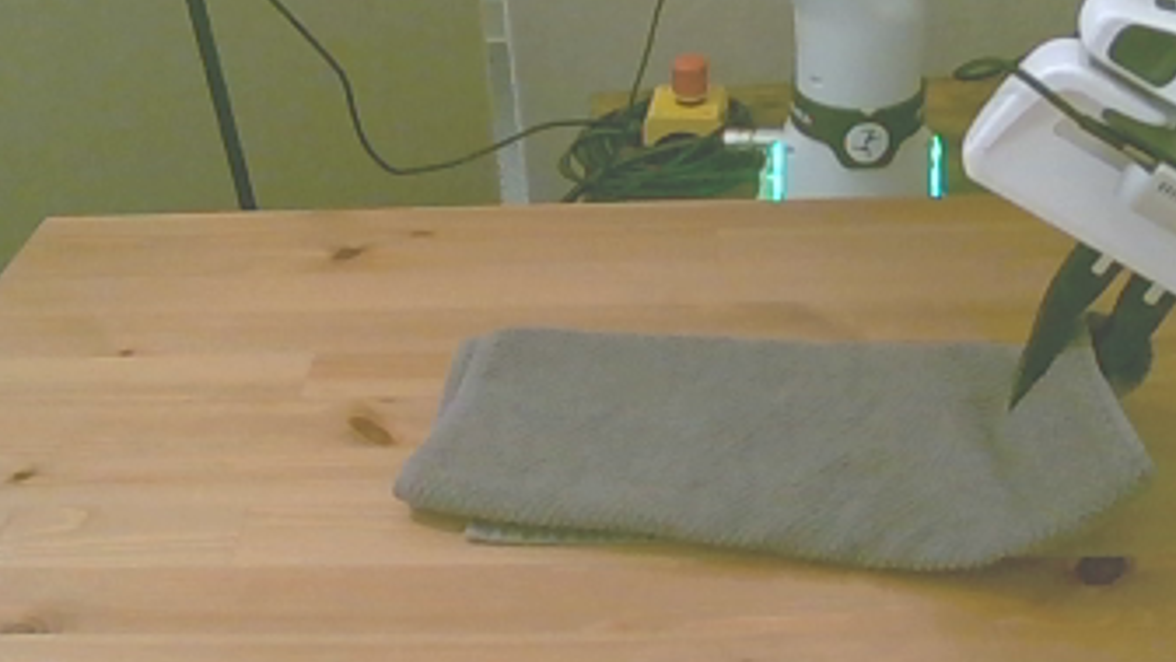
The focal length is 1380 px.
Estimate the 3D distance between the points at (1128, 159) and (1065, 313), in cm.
8.4
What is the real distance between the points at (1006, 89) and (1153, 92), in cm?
6.3
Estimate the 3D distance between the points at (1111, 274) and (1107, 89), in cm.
9.7
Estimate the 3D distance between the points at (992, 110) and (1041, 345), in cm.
12.6
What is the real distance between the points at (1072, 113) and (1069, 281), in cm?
8.5
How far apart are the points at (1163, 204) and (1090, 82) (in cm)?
7.0
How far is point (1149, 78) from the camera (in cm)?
58.8
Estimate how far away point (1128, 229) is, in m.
0.63
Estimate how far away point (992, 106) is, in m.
0.63
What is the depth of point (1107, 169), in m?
0.62
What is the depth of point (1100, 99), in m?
0.61
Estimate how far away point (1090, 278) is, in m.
0.66
